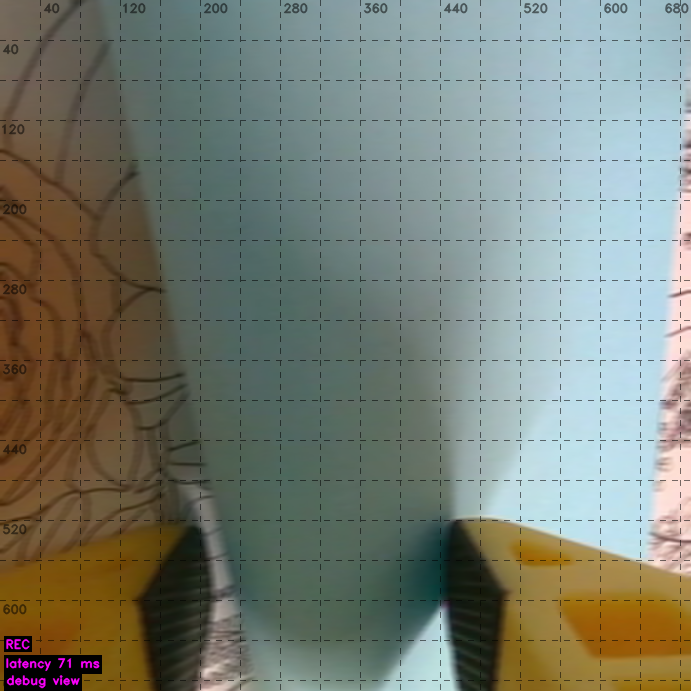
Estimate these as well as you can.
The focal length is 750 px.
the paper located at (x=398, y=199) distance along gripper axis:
10 mm
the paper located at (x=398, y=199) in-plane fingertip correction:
right by 8 mm / up by 43 mm
